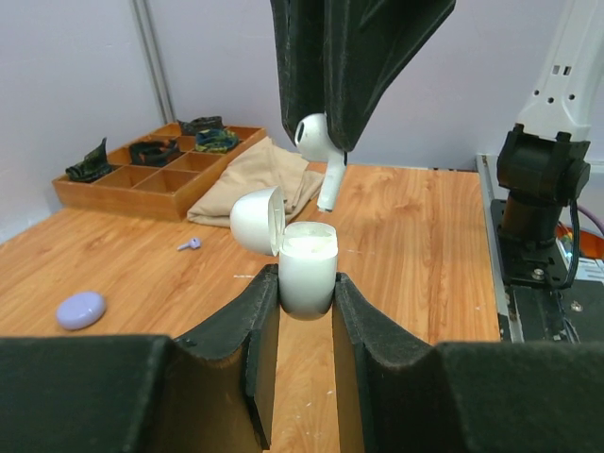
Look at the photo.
Operator: In this picture, how far from the camera is the spot at (260, 26)?
Robot: roughly 75.4 cm
Operator: Which has the larger depth value, the spot at (382, 231) or the spot at (543, 220)?
Robot: the spot at (382, 231)
Operator: How far into the scene is the spot at (260, 128), counting from the camera?
Robot: roughly 83.6 cm
Operator: How much distance separates the camera from the spot at (324, 114)?
Robot: roughly 12.2 cm
Operator: If I'm looking through this camera, how far away is the spot at (210, 266)?
Robot: roughly 48.7 cm
Operator: Is the spot at (342, 322) nearer than 7 cm to the camera or not? Yes or no?
Robot: no
Operator: Give the 3D distance separating the spot at (260, 128) and the spot at (342, 322).
Robot: roughly 79.1 cm
